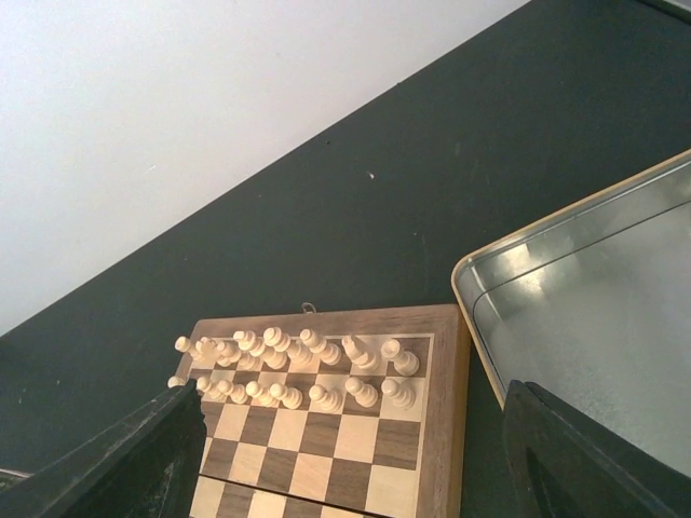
Question: Measure the spot at pixel column 627, row 432 to the spot at pixel column 463, row 83, straight line. Use mm. Say it as you would aloud.
Answer: three hundred ninety-four millimetres

Question: Estimate how far from the lens the spot at pixel column 622, row 93 is. Use mm. Say it as you would aloud.
Answer: three hundred sixty-five millimetres

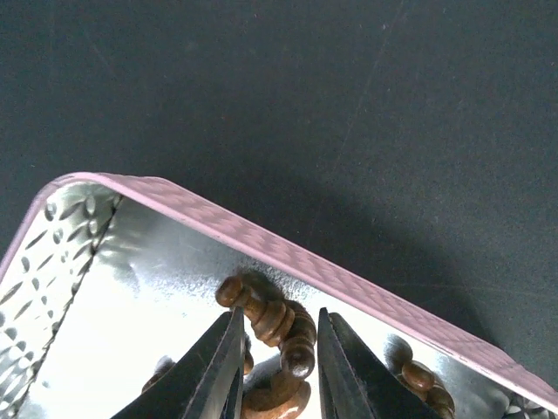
Question: Measure the spot at pixel column 496, row 201 to the spot at pixel column 221, row 286, straight line. Use mm. Say it as you would aloud.
Answer: one hundred nine millimetres

Question: Estimate how far from the lens the spot at pixel column 496, row 201 is. Use mm. Say it as you would aloud.
Answer: one hundred thirty-two millimetres

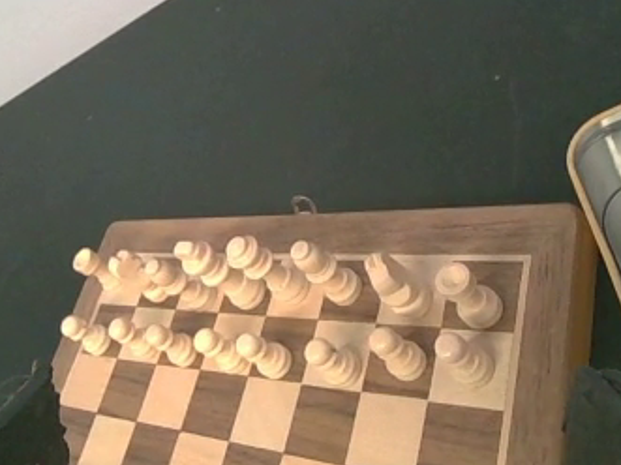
Question: Measure the spot at pixel column 486, row 325 to the spot at pixel column 278, row 154, straight line. Use mm. Say it as you would aloud.
Answer: one hundred ninety-four millimetres

Question: Estimate how far from the lens the spot at pixel column 152, row 8 is. Use mm. Say it as you would aloud.
Answer: six hundred forty-nine millimetres

